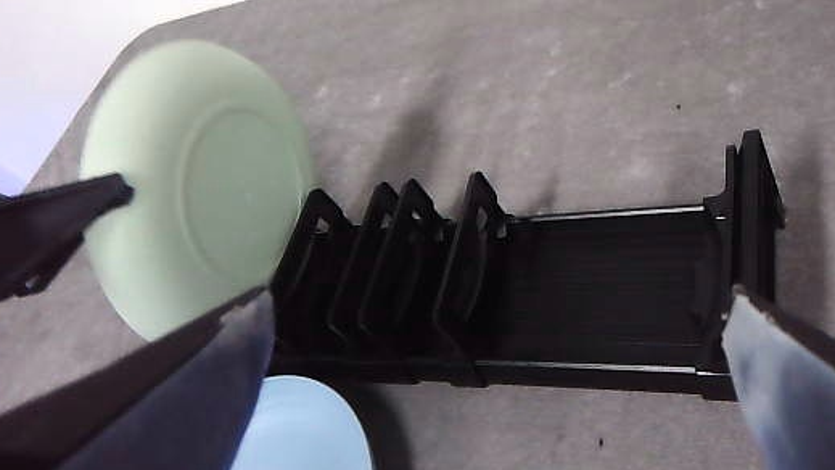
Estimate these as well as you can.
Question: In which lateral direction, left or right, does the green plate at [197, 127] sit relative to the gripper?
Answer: Left.

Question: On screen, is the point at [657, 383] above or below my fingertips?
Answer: Below.

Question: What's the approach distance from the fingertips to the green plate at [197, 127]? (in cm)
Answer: 29.3cm.

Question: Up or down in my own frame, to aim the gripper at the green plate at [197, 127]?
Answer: Down.

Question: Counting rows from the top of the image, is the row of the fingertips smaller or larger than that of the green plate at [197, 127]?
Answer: Larger.

